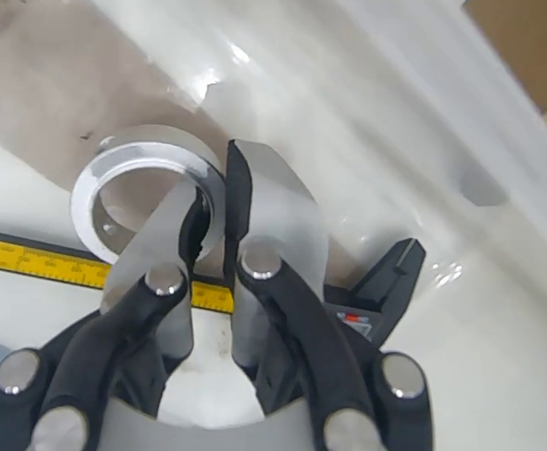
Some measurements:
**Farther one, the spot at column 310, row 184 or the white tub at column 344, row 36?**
the spot at column 310, row 184

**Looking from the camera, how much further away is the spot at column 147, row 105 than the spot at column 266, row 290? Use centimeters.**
4.5 centimetres

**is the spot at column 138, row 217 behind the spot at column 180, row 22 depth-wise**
yes

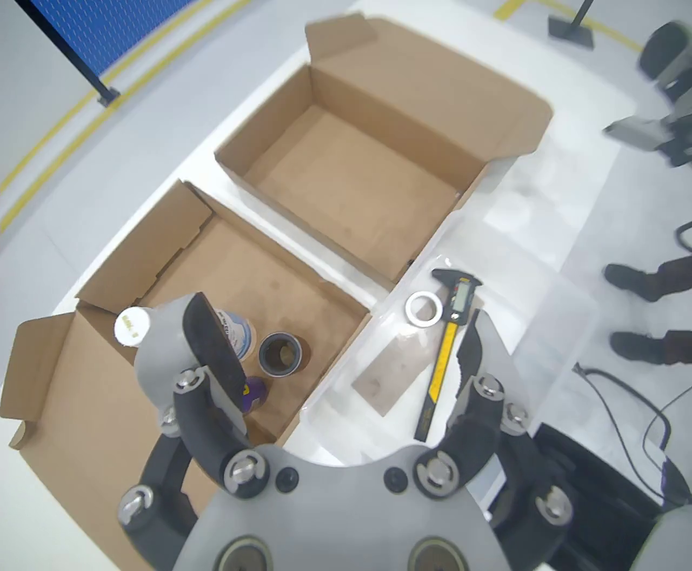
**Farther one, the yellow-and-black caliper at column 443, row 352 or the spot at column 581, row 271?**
the spot at column 581, row 271

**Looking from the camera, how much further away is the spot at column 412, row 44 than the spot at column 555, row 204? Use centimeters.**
7.1 centimetres

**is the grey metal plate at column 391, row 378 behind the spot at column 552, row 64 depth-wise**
no

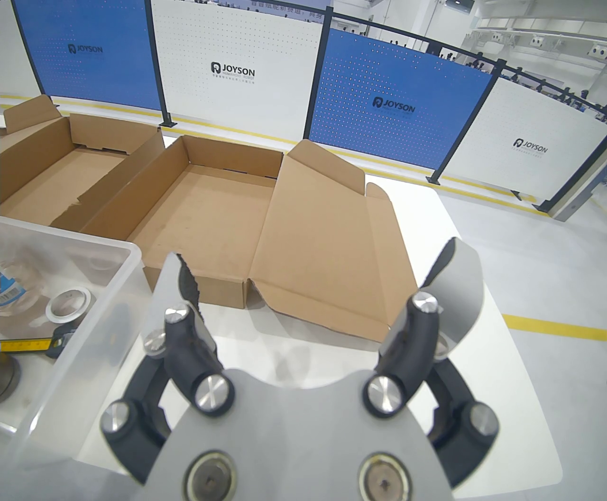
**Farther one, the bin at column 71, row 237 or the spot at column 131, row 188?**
the spot at column 131, row 188

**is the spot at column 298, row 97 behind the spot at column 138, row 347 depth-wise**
yes

